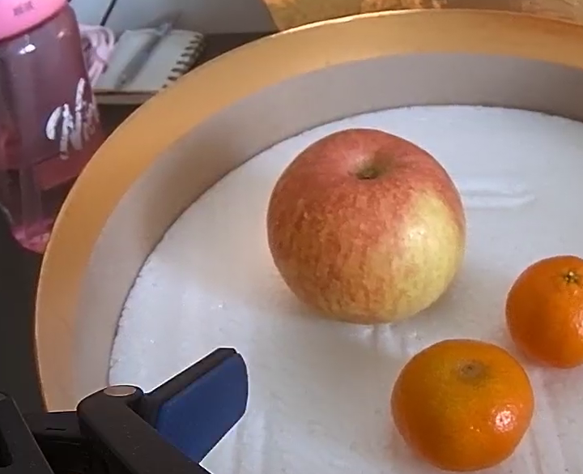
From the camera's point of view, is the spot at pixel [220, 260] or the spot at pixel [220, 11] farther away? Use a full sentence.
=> Comparing the spot at pixel [220, 11] with the spot at pixel [220, 260], the object at greater depth is the spot at pixel [220, 11].
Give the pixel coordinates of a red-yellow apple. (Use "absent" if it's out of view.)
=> [366, 237]
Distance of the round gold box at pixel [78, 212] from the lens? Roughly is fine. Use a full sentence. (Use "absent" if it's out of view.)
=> Looking through the camera, the round gold box at pixel [78, 212] is about 231mm away.
